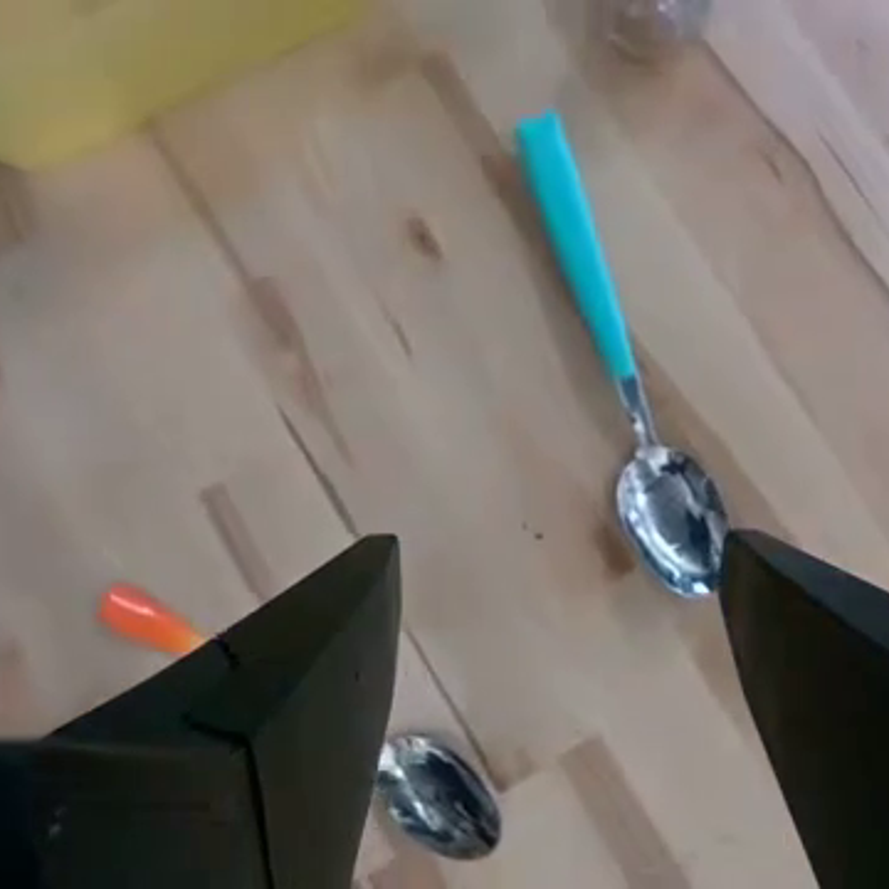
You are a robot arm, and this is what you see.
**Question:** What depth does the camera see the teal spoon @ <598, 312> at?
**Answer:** 31 cm

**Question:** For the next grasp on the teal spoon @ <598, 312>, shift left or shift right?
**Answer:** Right

